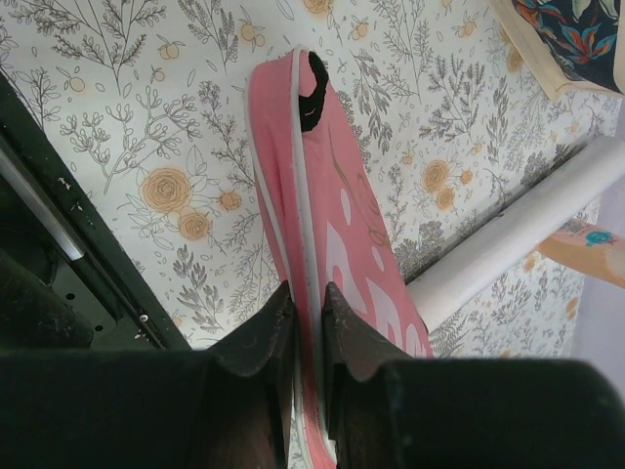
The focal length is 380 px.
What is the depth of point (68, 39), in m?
0.25
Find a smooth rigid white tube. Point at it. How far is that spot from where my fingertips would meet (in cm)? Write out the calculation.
Where the fingertips would meet: at (308, 287), depth ≈ 14.9 cm
Smooth rigid white tube: at (450, 283), depth ≈ 47.6 cm
Ahead = object depth - fingertip depth = 47.6 - 14.9 = 32.7 cm
Right of the fingertips ≈ 17.3 cm
Down from the fingertips ≈ 3.8 cm
Total distance = √(ahead² + right² + down²) = √(32.7² + 17.3² + 3.8²) = 37.2 cm
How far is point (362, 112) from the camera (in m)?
0.37
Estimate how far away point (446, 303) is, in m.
0.47
